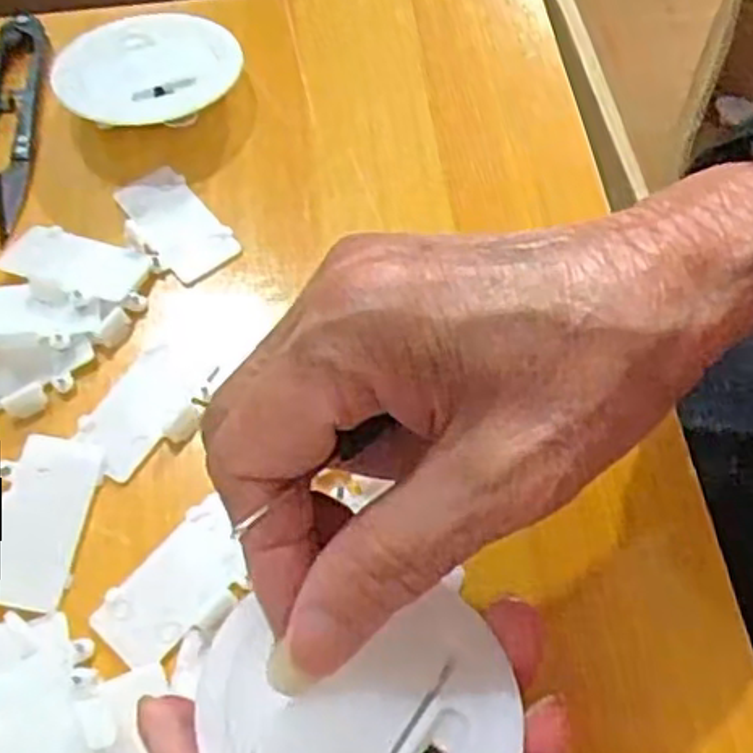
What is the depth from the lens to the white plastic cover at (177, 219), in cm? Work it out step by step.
Edge pixels: (131, 182), (214, 272)
Actual size parallel to the image plane: about 4.1 cm
Apparent size = sqrt((214 - 131)^2 + (272 - 182)^2) = 122 px
Focal length: about 940 px
Depth = focal length * actual size / apparent size = 940 * 4.1 / 122 = 31.6 cm
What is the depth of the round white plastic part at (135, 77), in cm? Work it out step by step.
Edge pixels: (49, 79), (244, 60)
Actual size parallel to the image plane: about 7.1 cm
Apparent size = sqrt((244 - 49)^2 + (79 - 60)^2) = 196 px
Depth = focal length * actual size / apparent size = 940 * 7.1 / 196 = 34.1 cm
